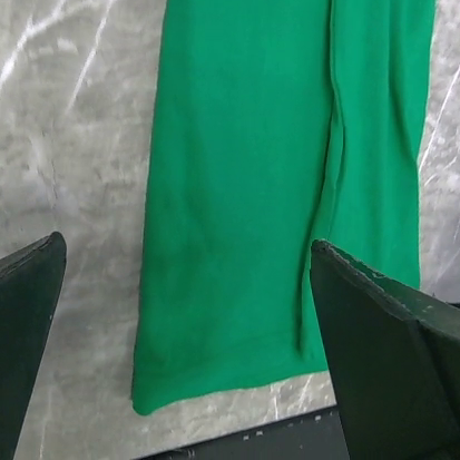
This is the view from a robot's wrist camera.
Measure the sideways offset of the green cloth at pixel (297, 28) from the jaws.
Just about 60 mm right.
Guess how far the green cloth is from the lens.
Looks like 259 mm.
